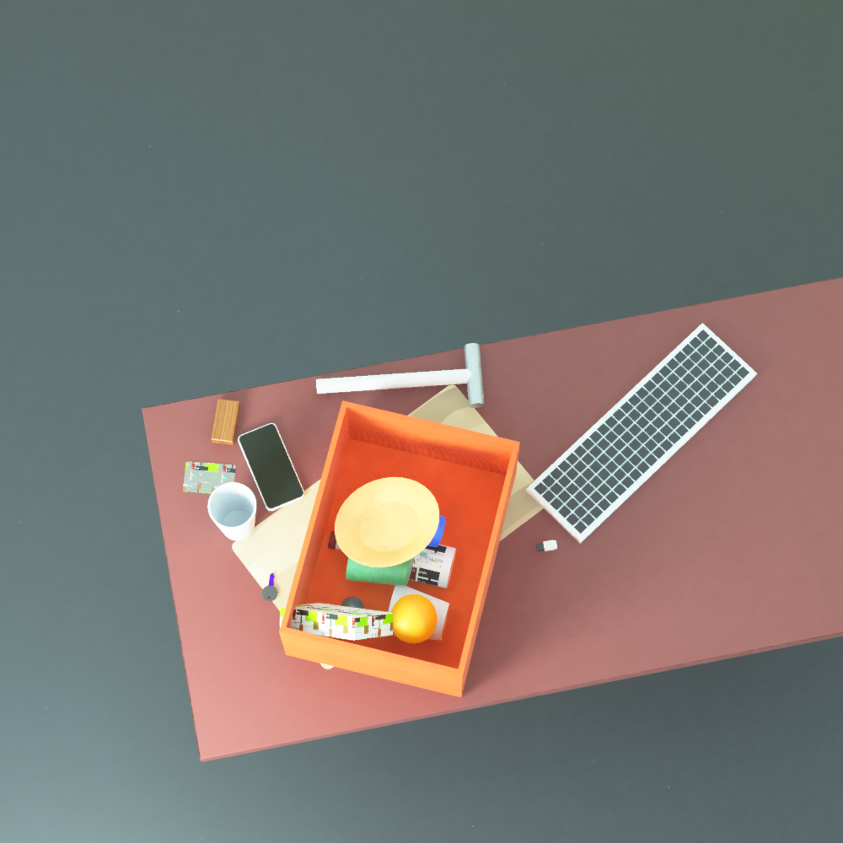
Next, the distance between the box @ (x=340, y=621) and the hammer @ (x=417, y=379). Round it. -> I'd say 0.5 m.
What's the z-distance of the cup @ (x=233, y=510) from the camera? Round it. -> Approximately 3.7 m.
Okay, how far behind the box @ (x=340, y=621) does pixel (x=793, y=136) sit? Round it. -> Pixel (x=793, y=136) is 1.3 m farther back.
the camera and the card @ (x=206, y=476) less than 6.6 m apart? (yes/no) -> Yes
